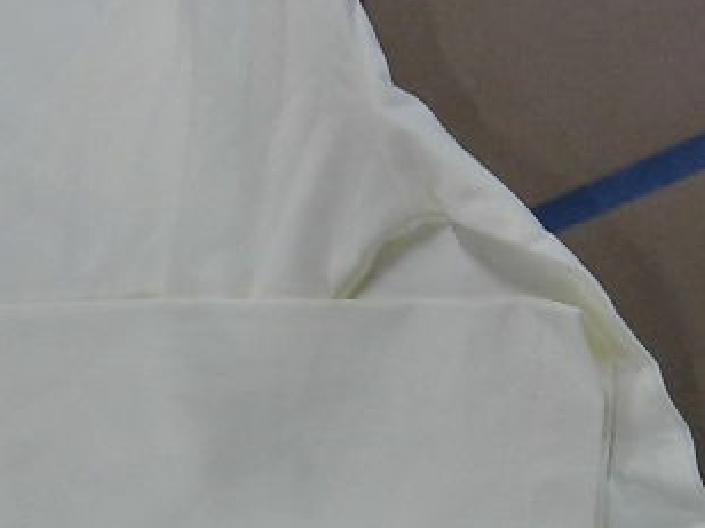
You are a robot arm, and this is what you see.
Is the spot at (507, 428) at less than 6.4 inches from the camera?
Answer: No.
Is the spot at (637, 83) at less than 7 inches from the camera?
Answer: No.
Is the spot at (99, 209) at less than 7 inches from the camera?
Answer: No.
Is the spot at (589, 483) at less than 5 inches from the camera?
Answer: No.
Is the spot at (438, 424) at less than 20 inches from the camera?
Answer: Yes.
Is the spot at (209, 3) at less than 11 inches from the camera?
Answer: No.
